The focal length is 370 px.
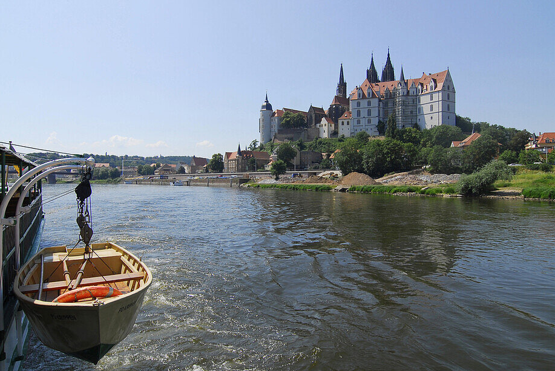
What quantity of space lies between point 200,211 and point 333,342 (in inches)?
1286

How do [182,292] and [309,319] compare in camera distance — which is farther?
[182,292]

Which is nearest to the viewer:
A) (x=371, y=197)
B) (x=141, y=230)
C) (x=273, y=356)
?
(x=273, y=356)

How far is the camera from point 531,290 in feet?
43.9

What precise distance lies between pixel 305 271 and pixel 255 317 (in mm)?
5014

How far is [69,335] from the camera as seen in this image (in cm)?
662

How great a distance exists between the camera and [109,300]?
259 inches

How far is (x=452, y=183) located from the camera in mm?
66360

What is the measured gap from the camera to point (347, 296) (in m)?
12.7

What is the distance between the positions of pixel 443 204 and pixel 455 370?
1608 inches

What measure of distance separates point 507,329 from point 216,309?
27.0ft

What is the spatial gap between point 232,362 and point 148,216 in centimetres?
2872

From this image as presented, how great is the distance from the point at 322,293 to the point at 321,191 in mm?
66849

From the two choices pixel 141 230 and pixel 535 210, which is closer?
pixel 141 230

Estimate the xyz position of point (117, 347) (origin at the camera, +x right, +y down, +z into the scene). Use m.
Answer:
(-3.93, 3.98, 9.15)

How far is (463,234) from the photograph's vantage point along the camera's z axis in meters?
24.5

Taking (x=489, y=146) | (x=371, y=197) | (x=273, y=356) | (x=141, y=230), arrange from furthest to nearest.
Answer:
(x=489, y=146), (x=371, y=197), (x=141, y=230), (x=273, y=356)

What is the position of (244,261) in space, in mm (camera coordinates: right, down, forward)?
(-1526, 3565, 17378)

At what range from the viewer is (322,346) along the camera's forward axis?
927 cm

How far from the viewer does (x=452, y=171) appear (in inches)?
3073

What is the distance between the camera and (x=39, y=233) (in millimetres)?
18571

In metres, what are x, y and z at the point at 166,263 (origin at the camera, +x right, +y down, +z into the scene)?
(-5.12, 3.60, 17.11)

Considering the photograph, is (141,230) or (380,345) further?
(141,230)
